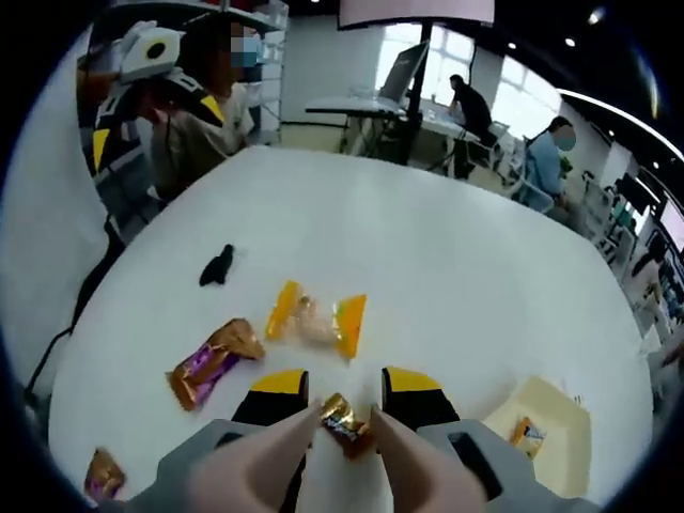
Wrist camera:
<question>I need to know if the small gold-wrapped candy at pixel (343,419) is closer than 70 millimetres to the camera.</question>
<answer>No</answer>
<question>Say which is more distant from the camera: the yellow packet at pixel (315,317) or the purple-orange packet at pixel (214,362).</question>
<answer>The yellow packet</answer>
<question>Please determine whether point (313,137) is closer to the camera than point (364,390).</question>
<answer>No</answer>
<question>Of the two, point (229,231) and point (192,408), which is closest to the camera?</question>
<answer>Point (192,408)</answer>
